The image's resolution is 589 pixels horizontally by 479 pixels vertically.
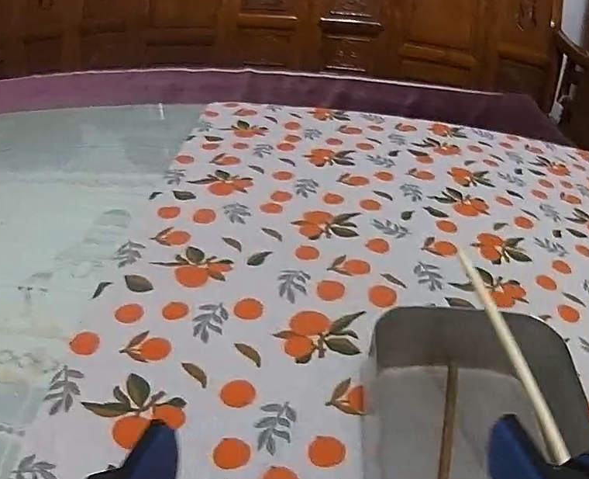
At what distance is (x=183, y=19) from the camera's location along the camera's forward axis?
4.027 feet

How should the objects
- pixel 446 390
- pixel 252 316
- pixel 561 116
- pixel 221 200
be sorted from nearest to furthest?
1. pixel 446 390
2. pixel 252 316
3. pixel 221 200
4. pixel 561 116

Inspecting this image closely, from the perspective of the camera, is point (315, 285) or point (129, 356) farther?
point (315, 285)

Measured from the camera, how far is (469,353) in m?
0.292

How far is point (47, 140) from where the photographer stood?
0.596 m

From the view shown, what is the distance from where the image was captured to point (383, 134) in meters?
0.620

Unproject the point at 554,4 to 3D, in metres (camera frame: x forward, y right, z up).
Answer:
(1.109, 0.721, 0.707)

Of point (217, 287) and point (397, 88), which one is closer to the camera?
point (217, 287)

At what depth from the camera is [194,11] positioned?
1.217m

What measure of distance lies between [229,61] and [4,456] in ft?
3.933

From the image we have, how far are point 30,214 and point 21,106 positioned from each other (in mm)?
795

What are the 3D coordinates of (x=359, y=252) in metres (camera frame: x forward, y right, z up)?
(0.405, 0.056, -0.011)

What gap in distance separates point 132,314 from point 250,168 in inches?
9.30

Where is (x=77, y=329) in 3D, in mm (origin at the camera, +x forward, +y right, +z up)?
(317, -158, -61)

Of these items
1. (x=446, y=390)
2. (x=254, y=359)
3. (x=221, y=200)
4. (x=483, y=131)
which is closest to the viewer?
(x=446, y=390)

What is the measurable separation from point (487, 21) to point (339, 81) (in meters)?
0.465

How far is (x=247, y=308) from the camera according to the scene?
1.126 ft

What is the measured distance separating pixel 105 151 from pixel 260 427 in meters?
0.427

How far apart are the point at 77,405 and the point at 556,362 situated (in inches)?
11.89

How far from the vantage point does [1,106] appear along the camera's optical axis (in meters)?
1.055

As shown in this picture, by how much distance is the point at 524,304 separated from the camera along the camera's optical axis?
35.5 cm

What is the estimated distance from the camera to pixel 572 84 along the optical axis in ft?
3.460

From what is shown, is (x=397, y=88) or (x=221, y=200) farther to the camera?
(x=397, y=88)
